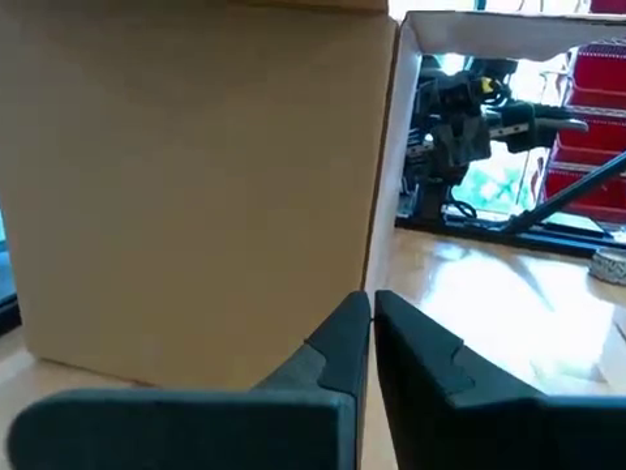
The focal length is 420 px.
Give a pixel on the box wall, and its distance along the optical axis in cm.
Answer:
(185,170), 26.8 cm

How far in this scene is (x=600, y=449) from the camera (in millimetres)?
34

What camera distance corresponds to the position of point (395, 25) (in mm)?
219

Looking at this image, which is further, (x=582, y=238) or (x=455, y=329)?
(x=582, y=238)

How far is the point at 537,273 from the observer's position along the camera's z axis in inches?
25.95

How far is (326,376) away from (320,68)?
201mm

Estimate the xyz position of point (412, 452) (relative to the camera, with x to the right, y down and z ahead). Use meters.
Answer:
(0.018, 0.039, 0.074)

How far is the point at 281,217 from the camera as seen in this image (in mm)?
265

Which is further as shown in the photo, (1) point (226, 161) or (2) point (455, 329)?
(2) point (455, 329)

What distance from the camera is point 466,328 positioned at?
1.567 ft

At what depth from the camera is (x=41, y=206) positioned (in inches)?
11.91

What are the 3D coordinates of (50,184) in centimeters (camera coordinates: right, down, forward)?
(-17.9, -3.4, 29.5)

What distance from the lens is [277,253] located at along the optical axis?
10.77 inches

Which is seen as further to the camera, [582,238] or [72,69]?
[582,238]

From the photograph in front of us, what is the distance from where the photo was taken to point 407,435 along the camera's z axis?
0.077m

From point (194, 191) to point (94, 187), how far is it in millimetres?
73

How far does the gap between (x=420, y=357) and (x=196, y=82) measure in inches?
8.89

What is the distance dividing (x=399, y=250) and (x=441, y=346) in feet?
2.096
